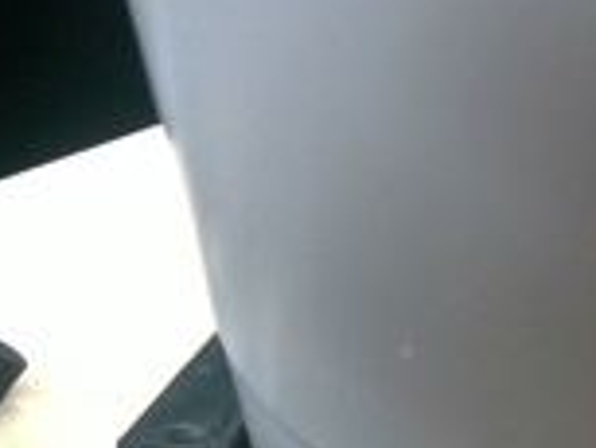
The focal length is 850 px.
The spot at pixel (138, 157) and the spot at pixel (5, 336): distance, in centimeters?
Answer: 15.3 centimeters
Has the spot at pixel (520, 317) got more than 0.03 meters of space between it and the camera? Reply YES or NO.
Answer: YES
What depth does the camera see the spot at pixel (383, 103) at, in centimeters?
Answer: 4.3 centimeters
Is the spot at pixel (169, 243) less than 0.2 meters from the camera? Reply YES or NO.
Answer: NO
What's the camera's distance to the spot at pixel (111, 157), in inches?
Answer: 19.5 inches
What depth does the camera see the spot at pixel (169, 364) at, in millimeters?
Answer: 331 millimeters
